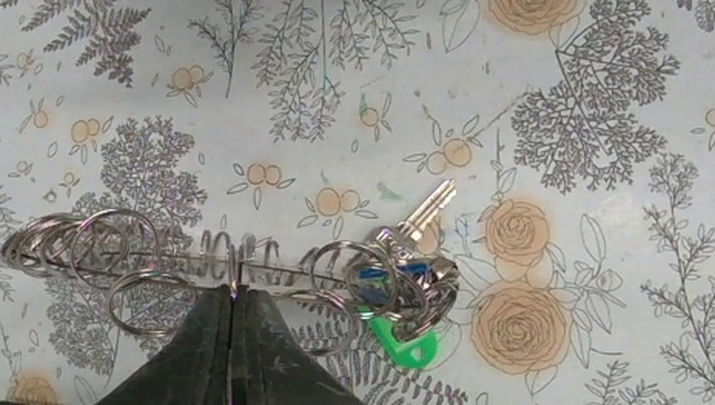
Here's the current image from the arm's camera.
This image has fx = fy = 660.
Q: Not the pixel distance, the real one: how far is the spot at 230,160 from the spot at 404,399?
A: 5.3 inches
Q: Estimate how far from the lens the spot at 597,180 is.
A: 11.7 inches
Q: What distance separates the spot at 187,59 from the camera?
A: 12.5 inches
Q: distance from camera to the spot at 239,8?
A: 12.5 inches
